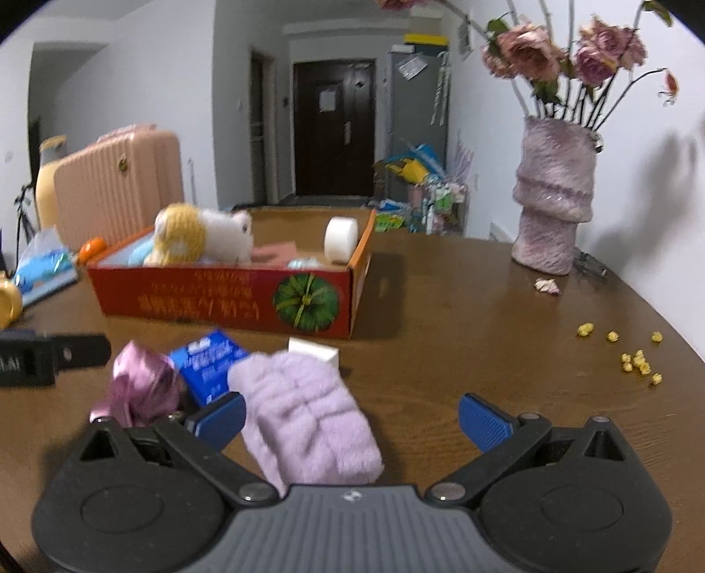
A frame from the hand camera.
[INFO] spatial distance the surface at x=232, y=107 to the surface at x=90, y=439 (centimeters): 337.4
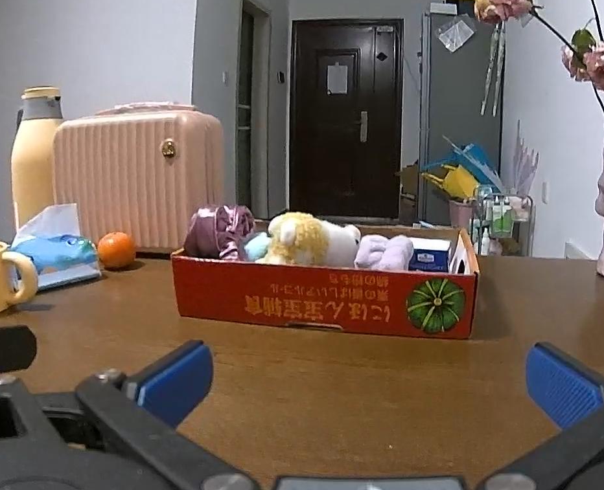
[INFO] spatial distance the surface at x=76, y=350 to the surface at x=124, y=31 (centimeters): 310.2
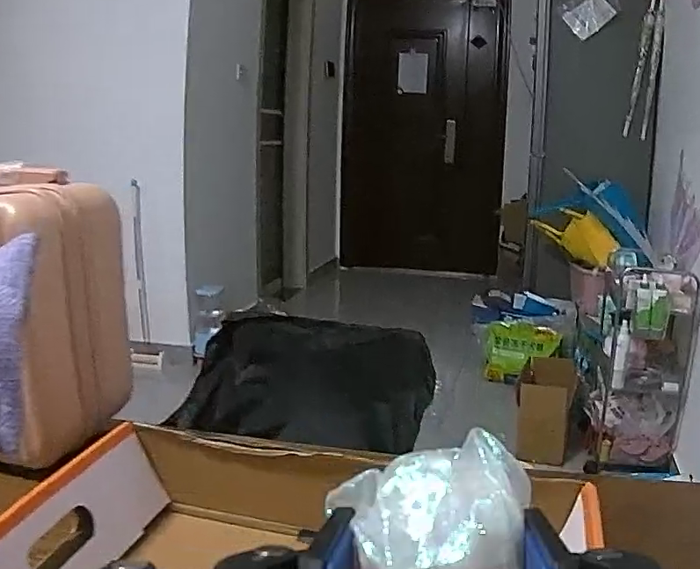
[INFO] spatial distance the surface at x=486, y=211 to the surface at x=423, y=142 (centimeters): 68.7
